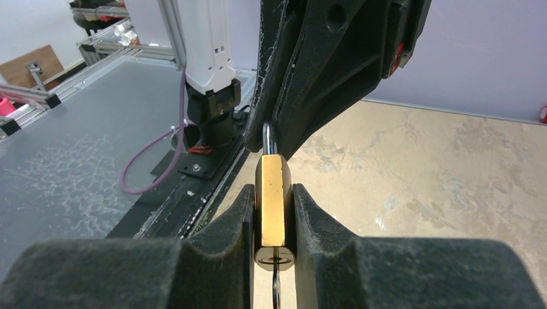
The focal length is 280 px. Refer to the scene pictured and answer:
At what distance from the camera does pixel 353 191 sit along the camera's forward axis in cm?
46.2

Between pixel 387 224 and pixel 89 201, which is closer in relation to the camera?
pixel 387 224

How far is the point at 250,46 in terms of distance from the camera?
2.385 feet

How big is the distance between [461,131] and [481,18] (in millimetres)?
214

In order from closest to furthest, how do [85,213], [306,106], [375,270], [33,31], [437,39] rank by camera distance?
[375,270] → [306,106] → [85,213] → [437,39] → [33,31]

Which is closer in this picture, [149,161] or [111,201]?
[111,201]

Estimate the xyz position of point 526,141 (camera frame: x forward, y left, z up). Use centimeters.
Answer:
(52.5, -46.9, 3.3)

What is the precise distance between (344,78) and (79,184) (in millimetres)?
533

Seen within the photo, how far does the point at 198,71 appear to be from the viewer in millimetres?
419

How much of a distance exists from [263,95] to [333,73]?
3.7 cm

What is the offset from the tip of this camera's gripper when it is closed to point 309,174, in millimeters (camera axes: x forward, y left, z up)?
(347, -57, -12)

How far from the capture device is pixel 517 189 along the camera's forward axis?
0.448m

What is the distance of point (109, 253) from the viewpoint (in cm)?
3.3

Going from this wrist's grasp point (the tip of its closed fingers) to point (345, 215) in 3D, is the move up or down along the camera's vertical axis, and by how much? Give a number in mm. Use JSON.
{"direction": "down", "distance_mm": 72}

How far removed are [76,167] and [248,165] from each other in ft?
1.076

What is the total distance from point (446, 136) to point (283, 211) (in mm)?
555

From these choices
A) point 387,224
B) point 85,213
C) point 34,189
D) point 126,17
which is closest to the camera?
point 387,224

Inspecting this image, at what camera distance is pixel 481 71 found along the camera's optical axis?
1.926 ft

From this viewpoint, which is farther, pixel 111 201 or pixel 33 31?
pixel 33 31

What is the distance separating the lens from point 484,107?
0.635 meters

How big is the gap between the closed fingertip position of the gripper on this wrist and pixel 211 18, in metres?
0.298

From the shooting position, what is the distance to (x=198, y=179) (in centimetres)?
49.3

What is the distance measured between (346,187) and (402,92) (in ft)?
1.120

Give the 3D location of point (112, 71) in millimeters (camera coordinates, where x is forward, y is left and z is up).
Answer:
(813, 487, 258)

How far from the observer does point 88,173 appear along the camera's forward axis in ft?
1.686

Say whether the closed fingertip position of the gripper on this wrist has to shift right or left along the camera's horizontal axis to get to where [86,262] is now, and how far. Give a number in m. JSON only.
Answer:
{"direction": "left", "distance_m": 0.021}

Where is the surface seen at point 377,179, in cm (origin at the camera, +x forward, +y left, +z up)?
(47.8, -16.8, -3.6)
